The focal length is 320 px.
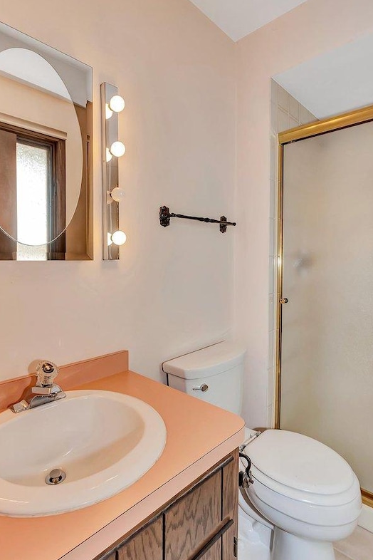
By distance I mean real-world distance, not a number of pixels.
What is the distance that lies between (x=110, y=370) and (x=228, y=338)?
79 cm

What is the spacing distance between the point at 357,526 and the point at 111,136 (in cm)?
207

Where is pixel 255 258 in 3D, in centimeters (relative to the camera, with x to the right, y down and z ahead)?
(37, -12, 172)

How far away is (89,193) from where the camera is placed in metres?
1.08

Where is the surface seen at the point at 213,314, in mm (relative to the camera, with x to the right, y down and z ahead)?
(136, 176, 1645)

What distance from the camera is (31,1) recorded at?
0.93 metres

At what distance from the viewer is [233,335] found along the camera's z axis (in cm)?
180

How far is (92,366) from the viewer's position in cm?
108

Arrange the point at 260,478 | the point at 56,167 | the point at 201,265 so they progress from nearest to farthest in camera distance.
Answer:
the point at 56,167 → the point at 260,478 → the point at 201,265

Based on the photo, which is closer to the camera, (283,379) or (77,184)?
(77,184)

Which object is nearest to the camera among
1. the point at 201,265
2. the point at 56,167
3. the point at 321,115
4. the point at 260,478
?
the point at 56,167

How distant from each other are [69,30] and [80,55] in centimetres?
7

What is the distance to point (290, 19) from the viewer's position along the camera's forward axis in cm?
155

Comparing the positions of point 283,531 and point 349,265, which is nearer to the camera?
point 283,531

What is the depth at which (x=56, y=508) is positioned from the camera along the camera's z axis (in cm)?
53

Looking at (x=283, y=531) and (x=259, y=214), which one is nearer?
(x=283, y=531)

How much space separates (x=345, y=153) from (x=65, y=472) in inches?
73.4

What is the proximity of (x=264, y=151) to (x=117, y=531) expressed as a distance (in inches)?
64.7

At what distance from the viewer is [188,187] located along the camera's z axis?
4.81 feet

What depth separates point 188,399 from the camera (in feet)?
3.18

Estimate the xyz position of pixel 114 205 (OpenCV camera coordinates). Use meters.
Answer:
(-0.25, -0.26, 1.14)

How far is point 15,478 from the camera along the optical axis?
74cm

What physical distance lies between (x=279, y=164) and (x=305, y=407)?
4.50 ft
